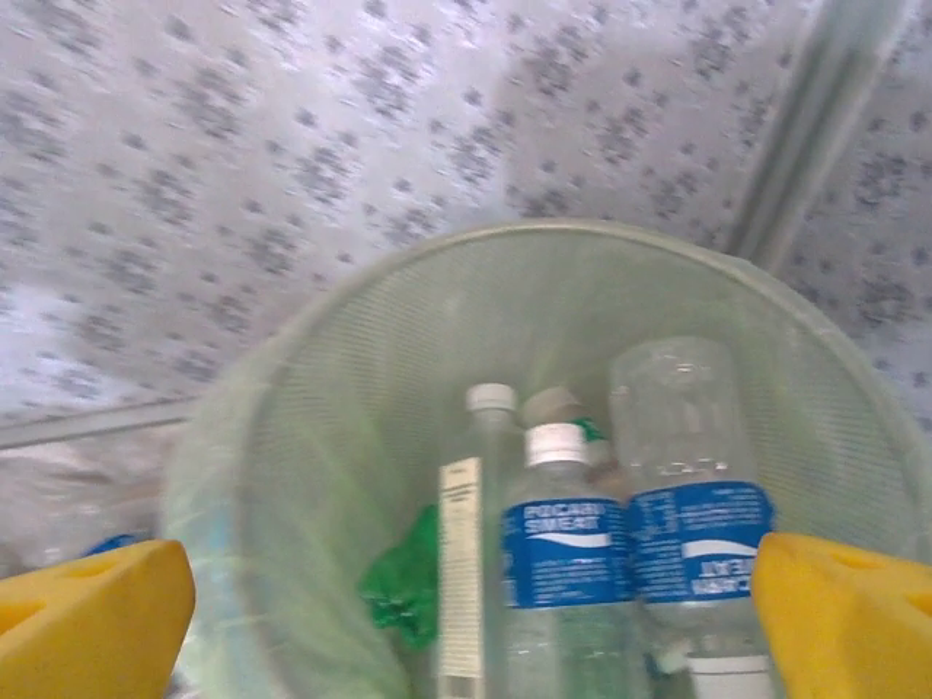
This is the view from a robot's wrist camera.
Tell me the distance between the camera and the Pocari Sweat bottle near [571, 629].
Roughly 0.245 meters
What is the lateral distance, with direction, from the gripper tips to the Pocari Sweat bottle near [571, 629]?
0.044 meters right
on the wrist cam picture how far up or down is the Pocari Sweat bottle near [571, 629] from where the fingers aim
0.142 meters down
